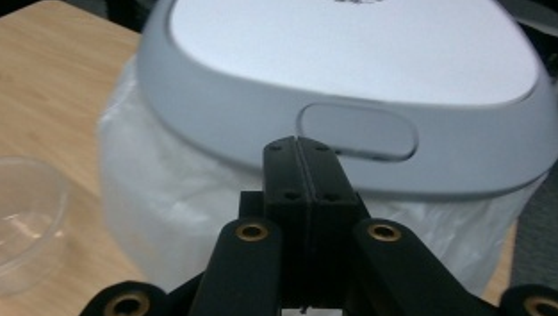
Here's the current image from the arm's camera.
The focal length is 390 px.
- How far is the spot at pixel (459, 229) from where the picture was taken, in cm? Number only.
= 15
- What depth would a depth sensor at the camera report for the spot at pixel (287, 13), in cm? Number only.
= 19
- In terms of distance to the camera, which is greater: the spot at pixel (106, 83) or the spot at pixel (266, 138)?
= spot at pixel (106, 83)
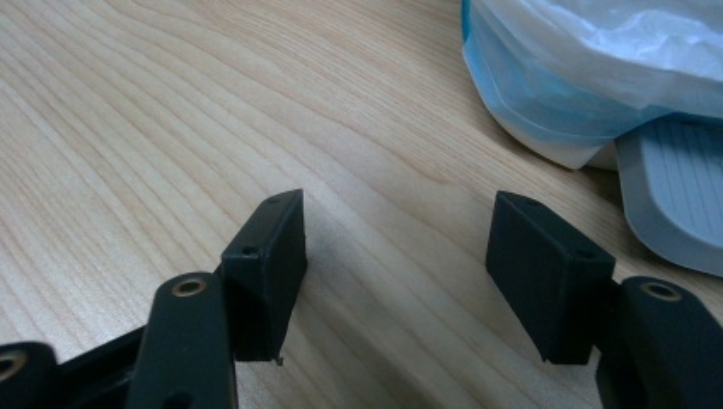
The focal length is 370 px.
- How far is the spot at pixel (321, 149) from where the picture was taken, in cm? Number only.
= 13
- What depth would a depth sensor at the camera report for the spot at pixel (167, 121), in cm? Number only.
= 14
- In terms of distance to the camera, which is greater: the spot at pixel (33, 254) or the spot at pixel (159, 28)?
= spot at pixel (159, 28)
